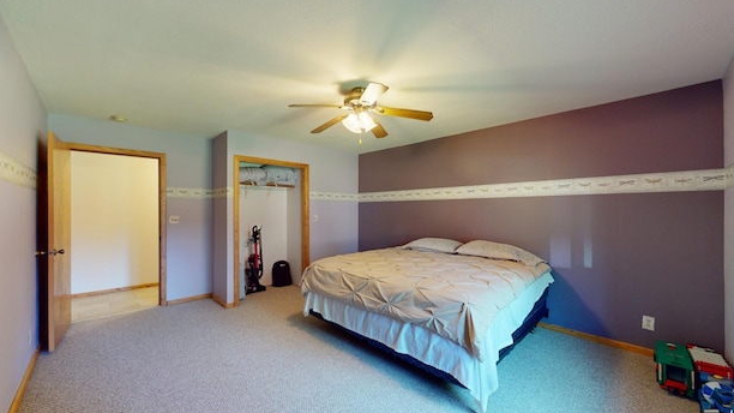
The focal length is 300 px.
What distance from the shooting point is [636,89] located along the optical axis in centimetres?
266

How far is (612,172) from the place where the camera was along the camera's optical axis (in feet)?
9.65

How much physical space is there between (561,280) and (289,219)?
13.2ft

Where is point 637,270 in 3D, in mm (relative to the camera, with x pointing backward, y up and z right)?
(-2796, -593, 2491)

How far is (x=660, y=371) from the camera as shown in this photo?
2.20 m

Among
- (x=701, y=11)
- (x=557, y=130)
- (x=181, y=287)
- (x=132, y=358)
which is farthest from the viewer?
(x=181, y=287)

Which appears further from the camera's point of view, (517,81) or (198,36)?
(517,81)

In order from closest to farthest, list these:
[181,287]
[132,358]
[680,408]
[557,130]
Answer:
[680,408]
[132,358]
[557,130]
[181,287]

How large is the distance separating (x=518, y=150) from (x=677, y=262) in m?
1.72

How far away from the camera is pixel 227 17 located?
166 cm

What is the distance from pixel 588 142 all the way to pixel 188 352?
4349mm

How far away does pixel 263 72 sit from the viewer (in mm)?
2308

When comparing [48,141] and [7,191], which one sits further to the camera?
[48,141]

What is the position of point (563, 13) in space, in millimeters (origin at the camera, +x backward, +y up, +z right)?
(-1652, 1042, 1060)

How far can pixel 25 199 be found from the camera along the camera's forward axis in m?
2.28

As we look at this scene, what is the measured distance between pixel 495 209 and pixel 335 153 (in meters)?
2.73

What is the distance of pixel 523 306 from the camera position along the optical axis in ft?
8.15

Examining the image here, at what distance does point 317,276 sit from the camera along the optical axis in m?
3.03

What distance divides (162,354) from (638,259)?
4.40 m

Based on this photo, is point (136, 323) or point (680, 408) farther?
point (136, 323)

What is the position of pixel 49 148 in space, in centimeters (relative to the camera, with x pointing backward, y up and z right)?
(-259, 51, -280)

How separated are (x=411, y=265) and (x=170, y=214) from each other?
3257mm

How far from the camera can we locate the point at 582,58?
83.6 inches
